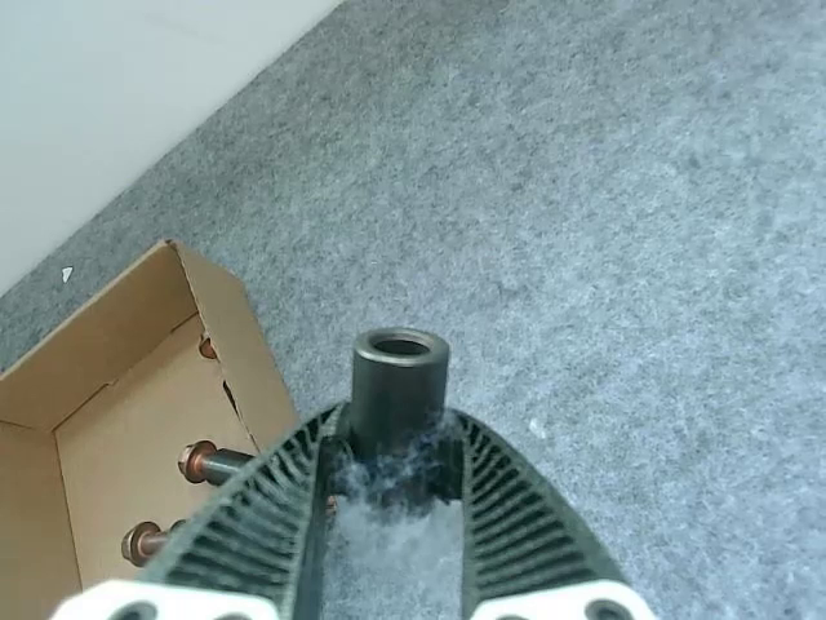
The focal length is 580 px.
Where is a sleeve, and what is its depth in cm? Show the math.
Position in the image: (402, 375)
Edges: (396, 448), (402, 328)
Span in pixels = √((402 - 396)² + (448 - 328)²) = 120 px
Physical span ≈ 2.4 cm
Distance = focal length · physical span / span in pixels = 580 · 2.4 / 120 = 11.6 cm
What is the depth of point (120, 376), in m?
0.344
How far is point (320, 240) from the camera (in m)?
0.320
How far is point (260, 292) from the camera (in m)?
0.326
